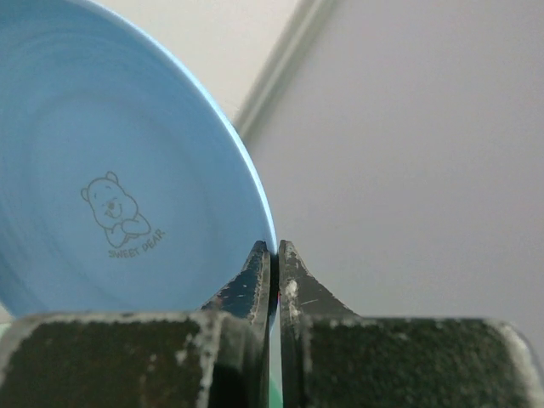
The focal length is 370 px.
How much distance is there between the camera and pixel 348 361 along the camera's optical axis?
0.032 meters

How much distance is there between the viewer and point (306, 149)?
56.5 centimetres

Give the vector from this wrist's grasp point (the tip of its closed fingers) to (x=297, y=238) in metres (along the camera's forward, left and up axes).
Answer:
(0.415, -0.037, -0.035)

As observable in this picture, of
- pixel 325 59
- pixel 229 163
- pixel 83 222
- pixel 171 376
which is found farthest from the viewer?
pixel 325 59

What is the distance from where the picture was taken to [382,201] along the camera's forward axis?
1.573 ft

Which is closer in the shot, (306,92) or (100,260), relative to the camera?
(100,260)

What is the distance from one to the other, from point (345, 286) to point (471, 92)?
0.949 ft

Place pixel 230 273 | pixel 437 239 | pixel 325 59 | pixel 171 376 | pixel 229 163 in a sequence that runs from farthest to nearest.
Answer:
pixel 325 59, pixel 437 239, pixel 230 273, pixel 229 163, pixel 171 376

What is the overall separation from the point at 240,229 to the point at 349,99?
413 mm

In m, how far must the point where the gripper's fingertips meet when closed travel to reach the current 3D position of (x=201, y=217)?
0.047

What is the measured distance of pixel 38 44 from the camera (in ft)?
0.529

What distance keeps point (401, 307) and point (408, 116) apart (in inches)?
9.56

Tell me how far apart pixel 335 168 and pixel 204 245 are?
0.375 metres

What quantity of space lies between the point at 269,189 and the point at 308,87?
174 millimetres

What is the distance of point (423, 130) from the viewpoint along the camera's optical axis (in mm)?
451

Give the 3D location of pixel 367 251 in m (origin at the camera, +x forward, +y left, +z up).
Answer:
(0.489, -0.129, -0.063)

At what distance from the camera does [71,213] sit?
20.4 cm

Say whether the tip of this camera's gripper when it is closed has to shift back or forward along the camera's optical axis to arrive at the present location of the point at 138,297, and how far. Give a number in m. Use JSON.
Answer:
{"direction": "forward", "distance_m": 0.059}

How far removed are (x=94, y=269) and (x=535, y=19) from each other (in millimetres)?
479

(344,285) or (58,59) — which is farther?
(344,285)

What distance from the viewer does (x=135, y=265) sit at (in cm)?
20.3

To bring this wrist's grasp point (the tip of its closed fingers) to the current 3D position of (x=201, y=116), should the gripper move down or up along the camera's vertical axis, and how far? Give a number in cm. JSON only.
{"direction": "up", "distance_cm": 5.3}

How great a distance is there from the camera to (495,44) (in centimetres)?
40.5

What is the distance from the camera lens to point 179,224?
186mm

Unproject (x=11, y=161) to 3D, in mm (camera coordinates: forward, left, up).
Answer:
(196, 140, 23)

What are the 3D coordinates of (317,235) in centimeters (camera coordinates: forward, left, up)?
(54.0, -6.8, -4.6)

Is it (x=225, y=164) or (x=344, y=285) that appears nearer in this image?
(x=225, y=164)
